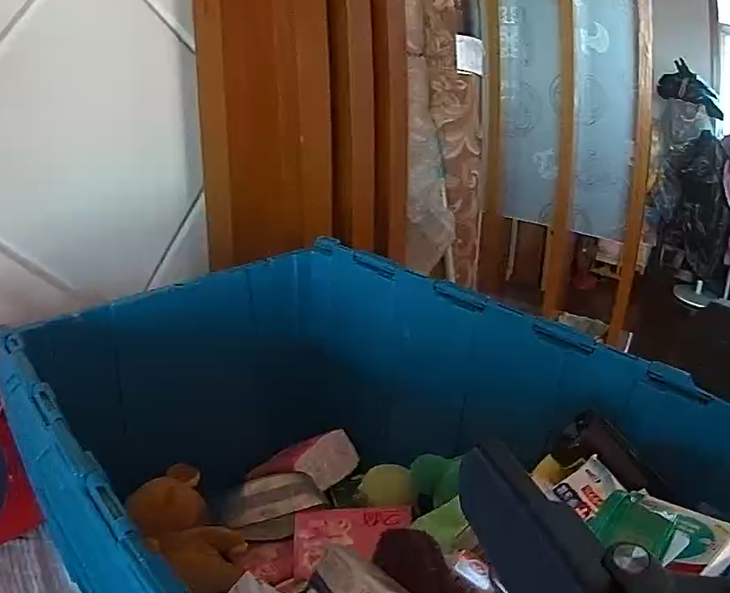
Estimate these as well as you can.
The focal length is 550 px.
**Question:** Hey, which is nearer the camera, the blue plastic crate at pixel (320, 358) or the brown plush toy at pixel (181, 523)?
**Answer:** I'd say the brown plush toy.

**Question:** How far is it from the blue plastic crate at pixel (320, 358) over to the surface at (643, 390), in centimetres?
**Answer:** Straight line: 40.7 cm.

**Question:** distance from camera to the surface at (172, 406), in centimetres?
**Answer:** I'd estimate 58.1 cm.

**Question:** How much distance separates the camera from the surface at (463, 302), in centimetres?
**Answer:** I'd say 54.0 cm.

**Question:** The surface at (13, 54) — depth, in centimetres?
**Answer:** Roughly 54.1 cm.

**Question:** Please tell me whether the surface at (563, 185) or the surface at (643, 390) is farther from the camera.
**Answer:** I think the surface at (563, 185).

